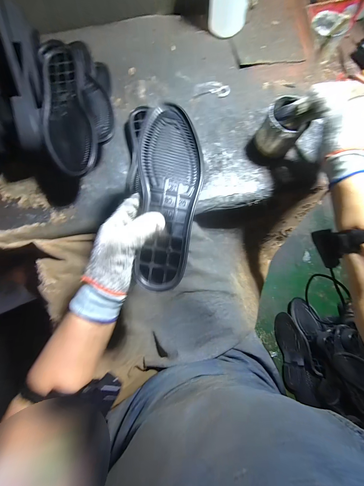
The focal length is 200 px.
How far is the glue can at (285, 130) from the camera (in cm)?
43.3
